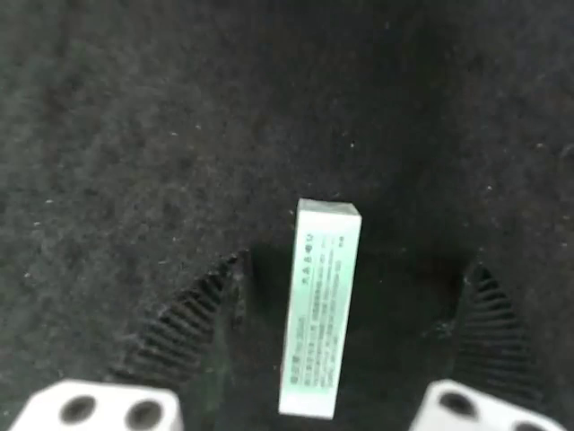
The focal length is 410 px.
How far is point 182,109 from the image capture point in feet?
0.404

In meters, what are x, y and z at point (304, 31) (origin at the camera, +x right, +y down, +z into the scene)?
(0.006, -0.051, 0.115)

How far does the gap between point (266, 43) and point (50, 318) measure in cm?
11.7

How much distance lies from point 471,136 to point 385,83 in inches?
1.18

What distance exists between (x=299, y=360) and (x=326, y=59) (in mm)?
86

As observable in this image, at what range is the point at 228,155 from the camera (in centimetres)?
12.5

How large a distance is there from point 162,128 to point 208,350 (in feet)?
0.221

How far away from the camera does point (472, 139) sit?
119 millimetres

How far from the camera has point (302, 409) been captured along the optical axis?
0.119 metres

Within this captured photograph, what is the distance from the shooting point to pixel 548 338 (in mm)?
129

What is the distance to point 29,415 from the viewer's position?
7.3 cm

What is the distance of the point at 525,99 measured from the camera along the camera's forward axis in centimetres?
11.6

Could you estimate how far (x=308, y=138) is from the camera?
0.399ft

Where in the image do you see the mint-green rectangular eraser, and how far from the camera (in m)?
(318, 310), 0.113 m

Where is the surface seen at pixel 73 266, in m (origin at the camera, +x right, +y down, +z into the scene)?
(-0.070, 0.018, 0.137)
